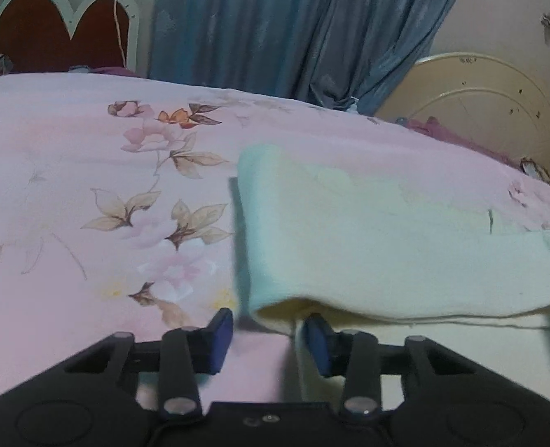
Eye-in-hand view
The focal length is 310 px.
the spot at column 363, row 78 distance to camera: 1.35 m
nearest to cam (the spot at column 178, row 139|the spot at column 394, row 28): the spot at column 178, row 139
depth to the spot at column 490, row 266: 0.22 m
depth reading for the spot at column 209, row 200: 0.22 m
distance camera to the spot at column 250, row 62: 1.28 m
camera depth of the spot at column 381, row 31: 1.21 m
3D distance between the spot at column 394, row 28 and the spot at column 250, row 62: 0.72 m
